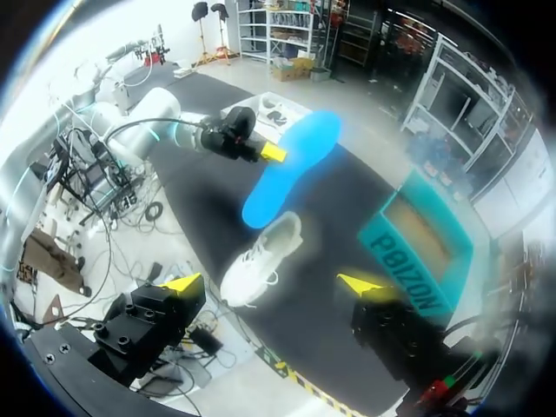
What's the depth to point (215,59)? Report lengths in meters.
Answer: Approx. 3.53 metres
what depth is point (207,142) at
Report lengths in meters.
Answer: Approx. 0.34 metres
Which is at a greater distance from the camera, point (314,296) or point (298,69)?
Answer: Point (298,69)
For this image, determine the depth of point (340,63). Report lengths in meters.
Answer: Approx. 3.37 metres
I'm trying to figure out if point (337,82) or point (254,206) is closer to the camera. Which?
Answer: Point (254,206)
